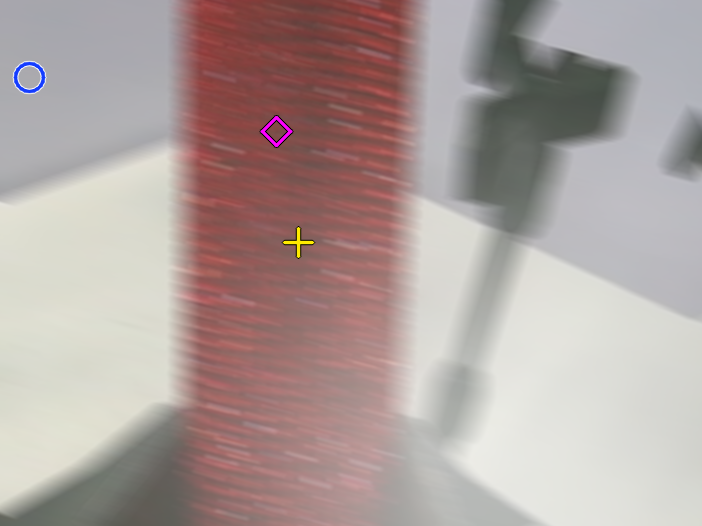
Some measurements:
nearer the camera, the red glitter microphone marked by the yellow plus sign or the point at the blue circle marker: The red glitter microphone marked by the yellow plus sign
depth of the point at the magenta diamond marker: 110 millimeters
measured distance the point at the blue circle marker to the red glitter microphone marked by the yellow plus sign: 729 millimeters
